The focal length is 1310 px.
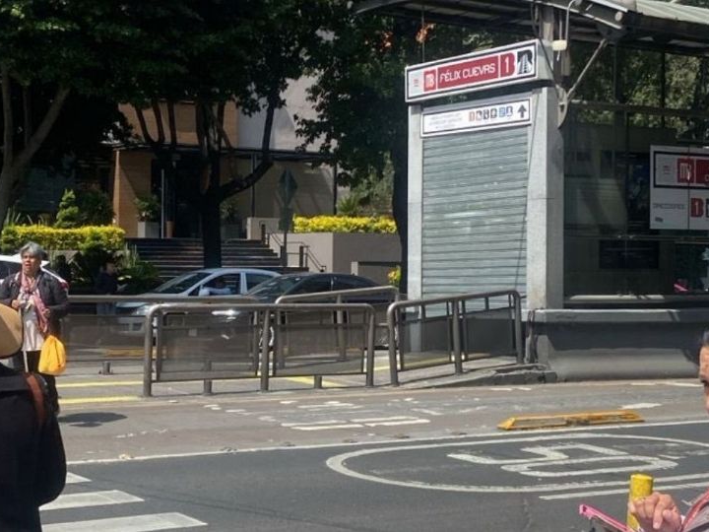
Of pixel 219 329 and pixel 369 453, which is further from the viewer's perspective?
pixel 219 329

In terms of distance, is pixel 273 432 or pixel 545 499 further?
pixel 273 432

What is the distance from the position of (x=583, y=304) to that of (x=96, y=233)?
22.9 metres

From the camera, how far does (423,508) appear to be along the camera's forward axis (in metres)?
9.16

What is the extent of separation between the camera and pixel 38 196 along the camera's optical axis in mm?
45216

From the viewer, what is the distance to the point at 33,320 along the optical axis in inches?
491

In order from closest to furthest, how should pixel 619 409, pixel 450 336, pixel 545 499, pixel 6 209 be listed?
pixel 545 499
pixel 619 409
pixel 450 336
pixel 6 209

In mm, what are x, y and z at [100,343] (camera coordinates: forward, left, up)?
(18139, 3495, -1066)

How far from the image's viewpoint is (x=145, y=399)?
15.7 meters

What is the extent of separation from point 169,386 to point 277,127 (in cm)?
3088

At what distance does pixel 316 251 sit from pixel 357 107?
13883mm

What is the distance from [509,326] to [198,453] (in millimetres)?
7933

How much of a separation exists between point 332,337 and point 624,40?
7.42 m

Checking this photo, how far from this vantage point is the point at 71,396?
16.0 metres

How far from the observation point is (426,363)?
1801 cm

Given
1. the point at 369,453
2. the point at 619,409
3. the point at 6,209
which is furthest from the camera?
the point at 6,209

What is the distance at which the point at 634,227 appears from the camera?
19.9 metres

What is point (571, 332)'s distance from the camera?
61.4 ft

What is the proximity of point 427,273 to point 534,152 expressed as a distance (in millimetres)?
2974

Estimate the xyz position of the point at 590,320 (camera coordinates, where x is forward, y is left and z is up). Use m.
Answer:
(18.71, -3.36, -0.78)

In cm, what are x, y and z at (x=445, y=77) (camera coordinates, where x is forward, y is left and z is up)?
(1969, -137, 283)

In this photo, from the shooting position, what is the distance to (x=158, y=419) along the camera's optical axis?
1378 centimetres

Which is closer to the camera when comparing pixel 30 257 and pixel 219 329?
pixel 30 257
